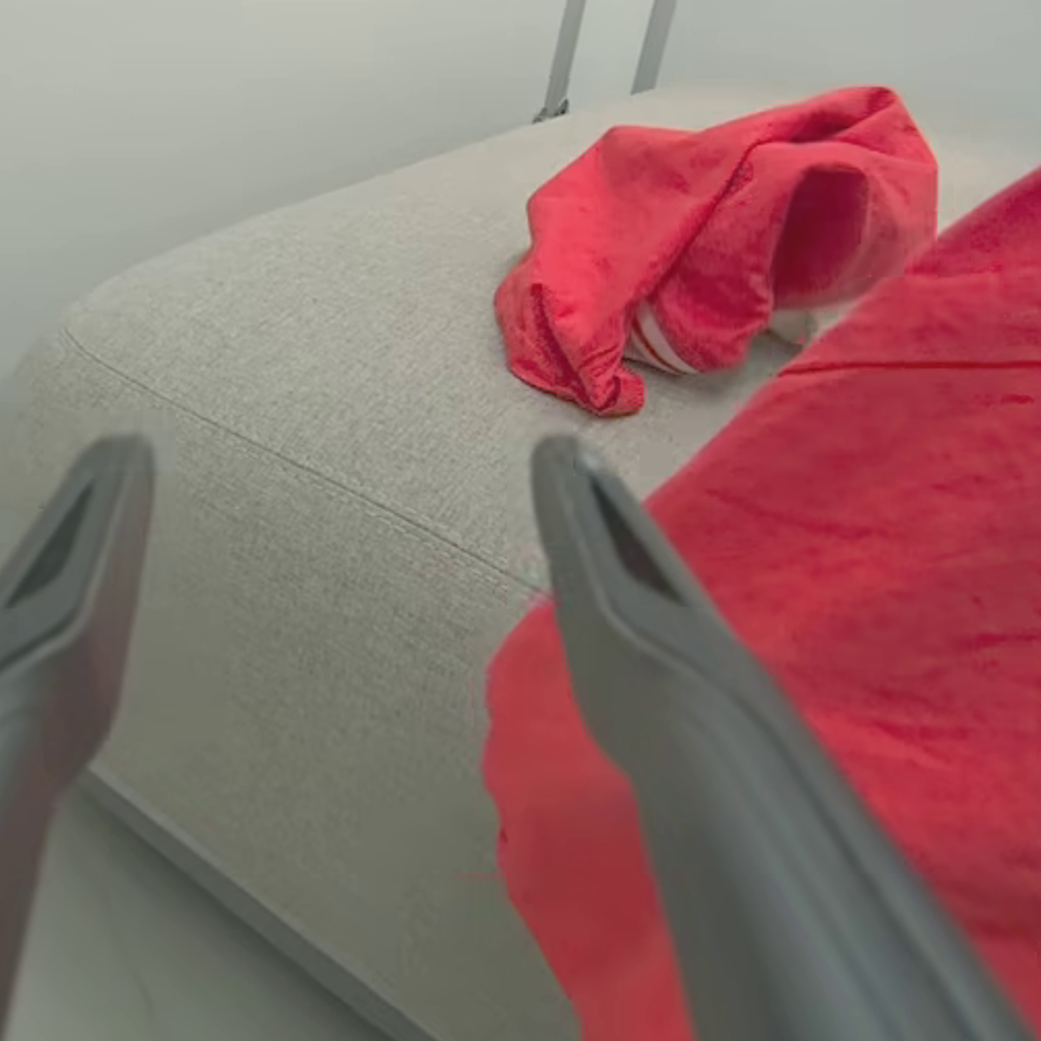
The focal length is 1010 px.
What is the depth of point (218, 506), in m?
0.414
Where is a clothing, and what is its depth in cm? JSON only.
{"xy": [737, 222], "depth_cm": 39.8}
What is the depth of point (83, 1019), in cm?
52.6
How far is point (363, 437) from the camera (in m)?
0.406
